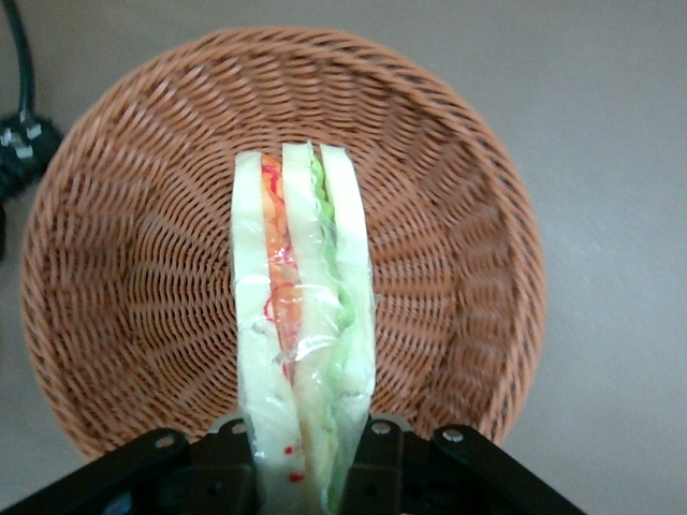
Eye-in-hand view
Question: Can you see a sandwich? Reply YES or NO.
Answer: YES.

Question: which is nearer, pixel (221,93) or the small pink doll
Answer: Not in frame.

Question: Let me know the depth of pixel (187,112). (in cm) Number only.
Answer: 24.5

